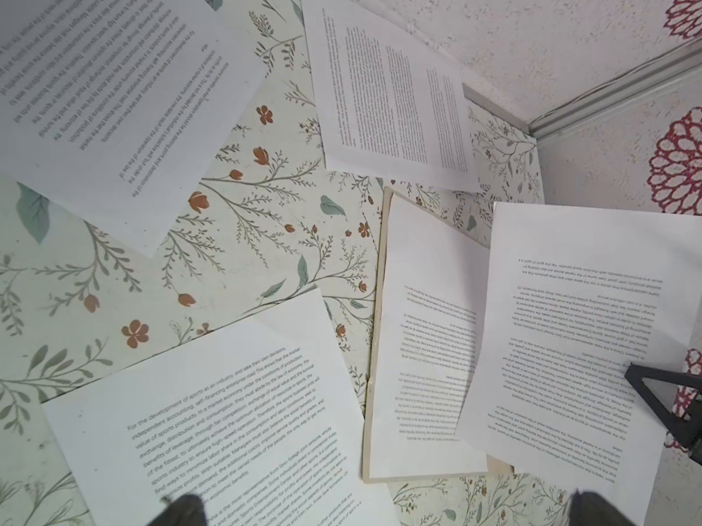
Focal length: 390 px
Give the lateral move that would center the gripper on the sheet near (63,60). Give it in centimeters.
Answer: Left by 21.8 cm
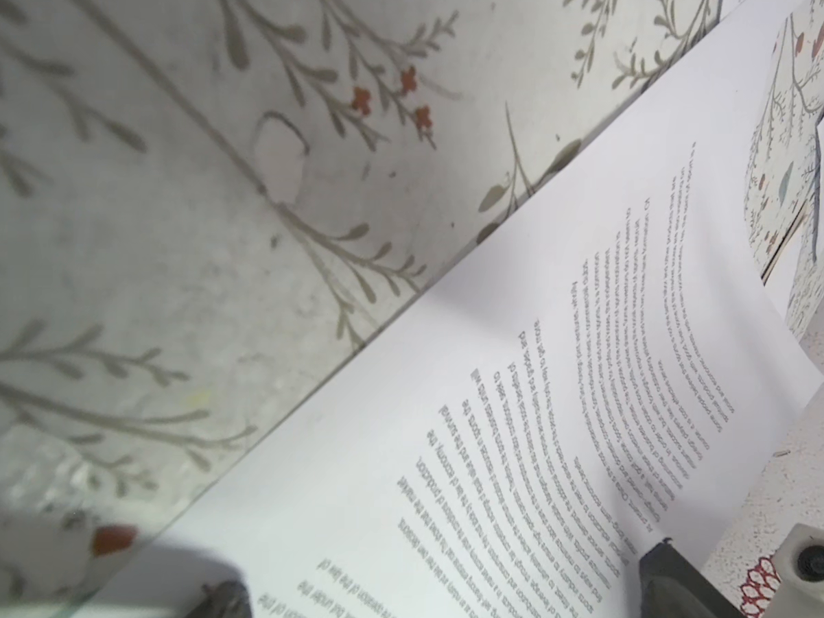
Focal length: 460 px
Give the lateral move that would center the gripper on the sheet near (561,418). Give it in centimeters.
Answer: Right by 3.9 cm
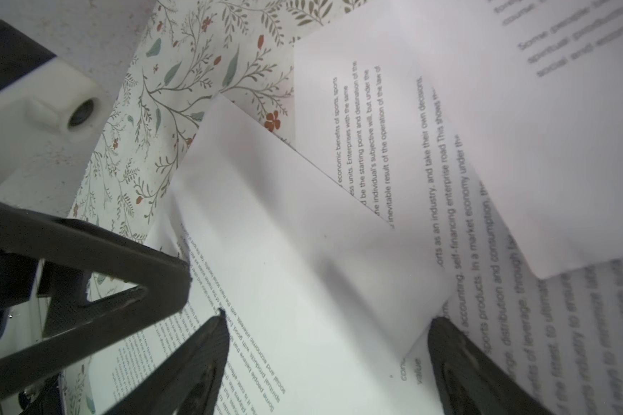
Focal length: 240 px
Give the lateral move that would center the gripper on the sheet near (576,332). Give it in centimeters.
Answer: Right by 8.0 cm
